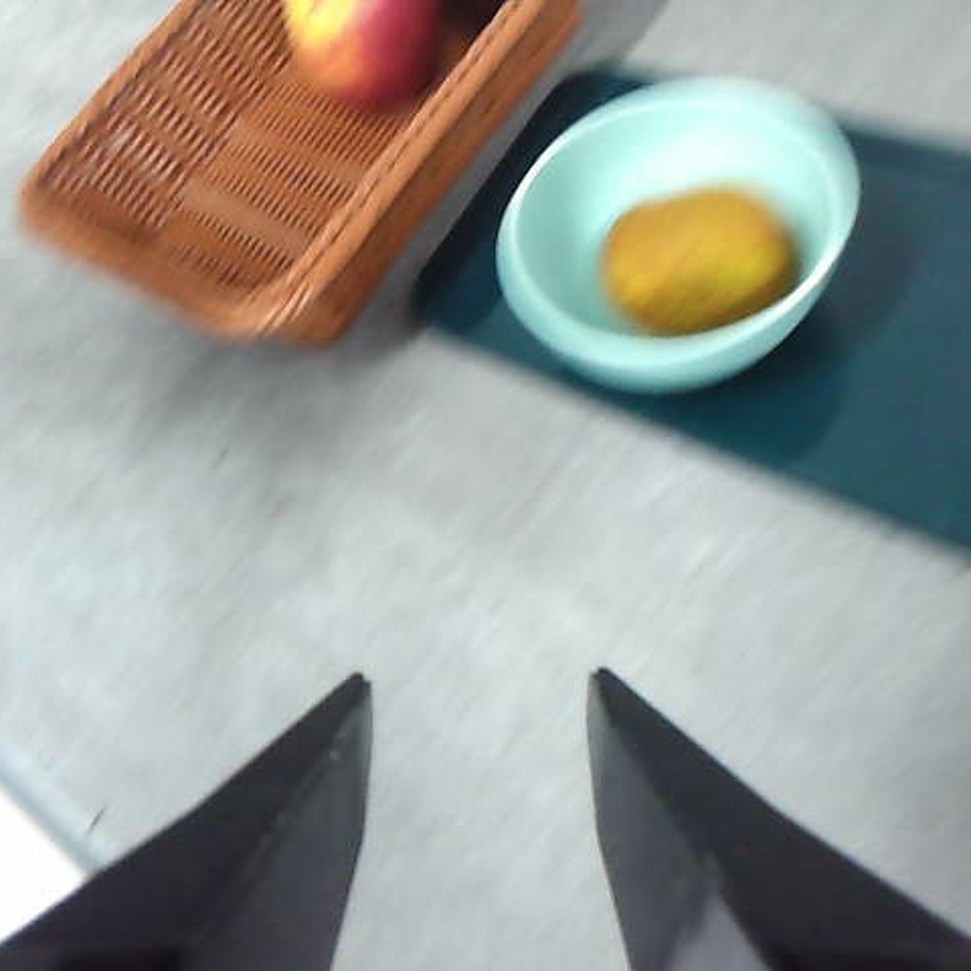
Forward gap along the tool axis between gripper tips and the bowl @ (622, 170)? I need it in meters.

0.285 m

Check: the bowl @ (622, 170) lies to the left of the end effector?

no

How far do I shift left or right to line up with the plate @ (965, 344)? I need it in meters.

0.175 m right

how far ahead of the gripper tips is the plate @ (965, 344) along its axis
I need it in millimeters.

219 mm

